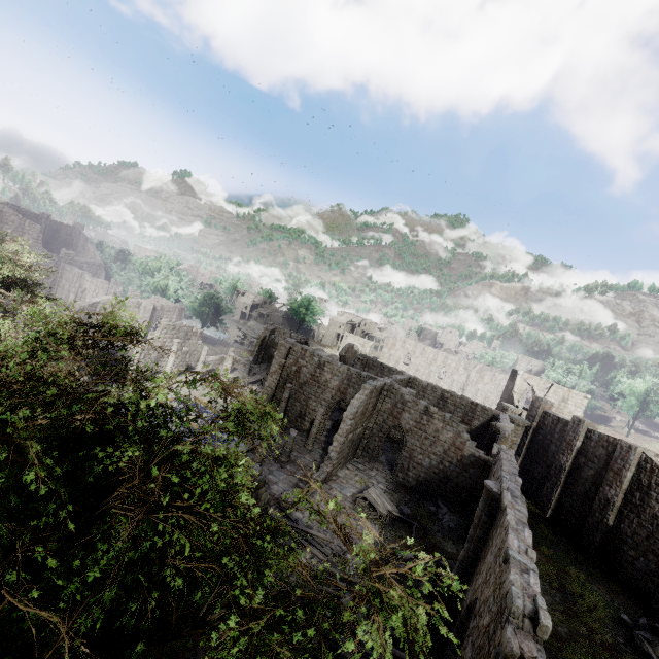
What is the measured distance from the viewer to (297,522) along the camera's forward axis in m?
17.5

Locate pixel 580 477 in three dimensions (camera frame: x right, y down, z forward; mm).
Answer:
(19261, 11351, 25312)

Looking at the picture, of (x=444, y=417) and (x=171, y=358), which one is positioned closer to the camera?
(x=444, y=417)

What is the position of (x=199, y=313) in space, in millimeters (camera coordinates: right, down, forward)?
(-20828, -2552, 52688)

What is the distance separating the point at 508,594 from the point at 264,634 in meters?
6.88

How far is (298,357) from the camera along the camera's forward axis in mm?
30906

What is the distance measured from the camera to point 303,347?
30719mm

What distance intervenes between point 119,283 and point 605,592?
2532 inches

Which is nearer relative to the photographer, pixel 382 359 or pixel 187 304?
pixel 187 304

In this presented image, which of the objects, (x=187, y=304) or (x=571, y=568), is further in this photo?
(x=187, y=304)

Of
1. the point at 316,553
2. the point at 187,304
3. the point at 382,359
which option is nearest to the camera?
the point at 316,553

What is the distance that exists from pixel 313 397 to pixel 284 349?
208 inches

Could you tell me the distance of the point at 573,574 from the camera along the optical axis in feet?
66.0

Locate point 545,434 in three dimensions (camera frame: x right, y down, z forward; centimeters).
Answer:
(1952, 946, 2981)

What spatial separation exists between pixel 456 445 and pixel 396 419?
4677 millimetres

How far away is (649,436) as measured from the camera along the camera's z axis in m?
71.5

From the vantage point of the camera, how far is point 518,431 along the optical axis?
102ft

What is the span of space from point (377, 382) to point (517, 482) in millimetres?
12161

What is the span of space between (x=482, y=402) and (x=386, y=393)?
48672 mm

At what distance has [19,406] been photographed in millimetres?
4699

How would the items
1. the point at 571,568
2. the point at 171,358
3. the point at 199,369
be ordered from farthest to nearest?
the point at 199,369, the point at 171,358, the point at 571,568

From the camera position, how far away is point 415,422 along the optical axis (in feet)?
84.3

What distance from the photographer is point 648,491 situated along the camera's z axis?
20.8 m
